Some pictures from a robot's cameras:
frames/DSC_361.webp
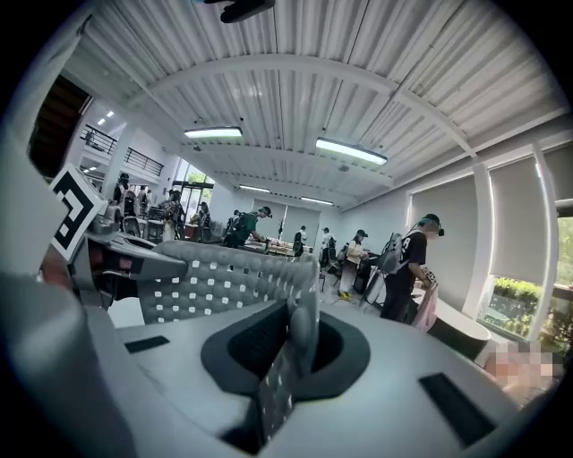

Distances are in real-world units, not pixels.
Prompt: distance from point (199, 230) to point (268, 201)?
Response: 2.65 m.

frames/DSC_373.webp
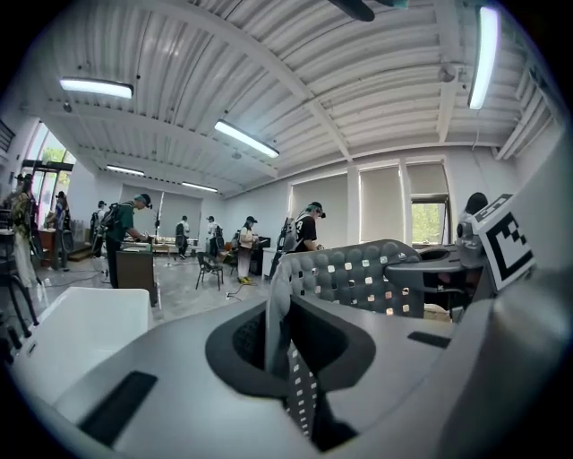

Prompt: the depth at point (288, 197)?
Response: 3.60 m.

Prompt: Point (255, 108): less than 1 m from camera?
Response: No.

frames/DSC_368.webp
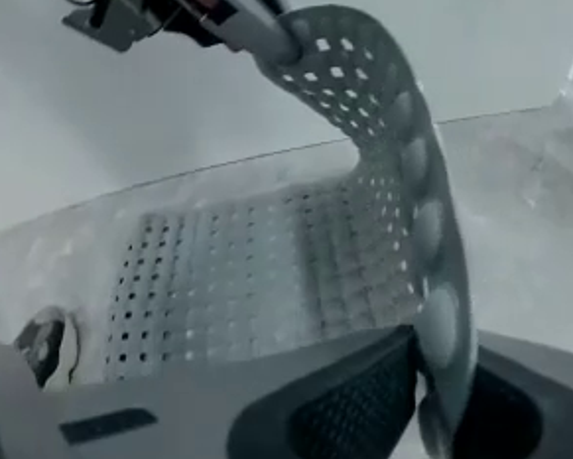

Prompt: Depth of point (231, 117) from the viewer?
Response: 0.49 m.

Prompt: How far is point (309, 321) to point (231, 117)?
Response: 0.34 m.

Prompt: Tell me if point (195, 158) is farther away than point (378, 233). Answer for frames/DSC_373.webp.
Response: Yes.

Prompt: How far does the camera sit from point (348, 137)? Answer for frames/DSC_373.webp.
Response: 2.05 m.

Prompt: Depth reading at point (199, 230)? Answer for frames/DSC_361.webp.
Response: 3.81 m.

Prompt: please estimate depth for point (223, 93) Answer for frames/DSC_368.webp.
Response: 0.46 m.

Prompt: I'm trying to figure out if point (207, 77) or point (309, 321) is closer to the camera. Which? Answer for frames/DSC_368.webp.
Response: Point (309, 321).

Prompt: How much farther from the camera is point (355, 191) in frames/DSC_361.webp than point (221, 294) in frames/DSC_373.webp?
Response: 1.94 m.

